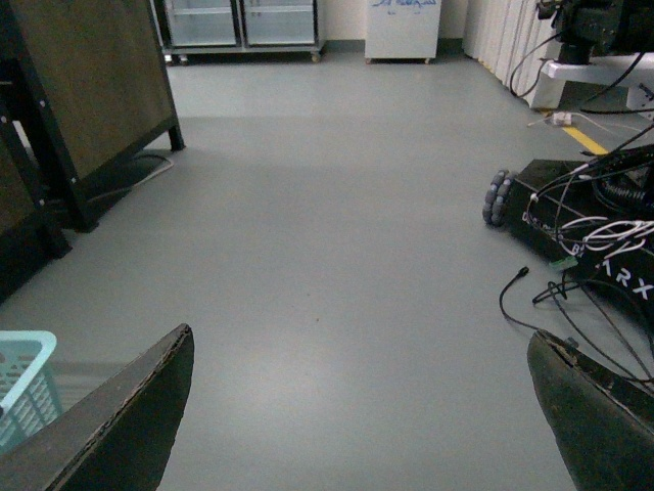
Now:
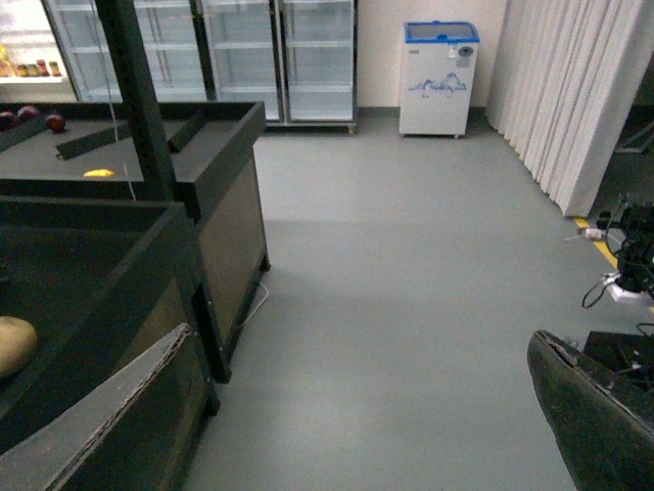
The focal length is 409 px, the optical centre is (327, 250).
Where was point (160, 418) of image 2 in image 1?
on the gripper
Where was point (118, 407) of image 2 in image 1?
on the gripper
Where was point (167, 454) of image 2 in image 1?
on the gripper
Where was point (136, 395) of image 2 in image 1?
on the gripper
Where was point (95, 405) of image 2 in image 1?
on the gripper
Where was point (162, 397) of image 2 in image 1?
on the gripper
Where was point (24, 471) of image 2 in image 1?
on the gripper
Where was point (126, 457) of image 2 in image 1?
on the gripper
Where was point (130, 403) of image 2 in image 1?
on the gripper
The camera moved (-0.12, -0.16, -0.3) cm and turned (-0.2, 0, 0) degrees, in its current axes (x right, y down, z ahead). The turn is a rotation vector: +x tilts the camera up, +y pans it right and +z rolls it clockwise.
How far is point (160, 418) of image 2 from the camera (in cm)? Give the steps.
In image 1: it moves with the camera, so can't triangulate
Estimated depth ≈ 8.3 cm
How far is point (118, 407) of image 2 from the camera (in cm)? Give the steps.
In image 1: it moves with the camera, so can't triangulate
Estimated depth ≈ 7.1 cm
